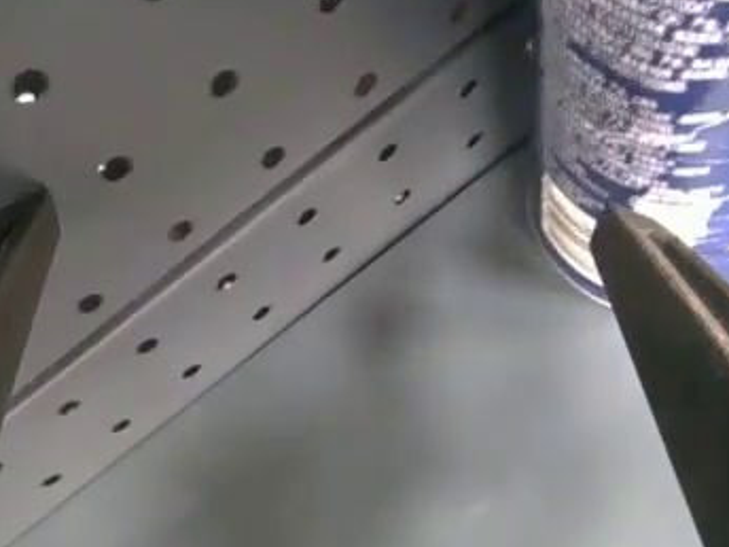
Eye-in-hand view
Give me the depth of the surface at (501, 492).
approx. 16.9 cm
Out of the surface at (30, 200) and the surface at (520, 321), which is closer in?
the surface at (30, 200)
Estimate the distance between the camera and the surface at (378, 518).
approx. 17.1 cm
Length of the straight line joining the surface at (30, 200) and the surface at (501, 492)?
approx. 12.3 cm
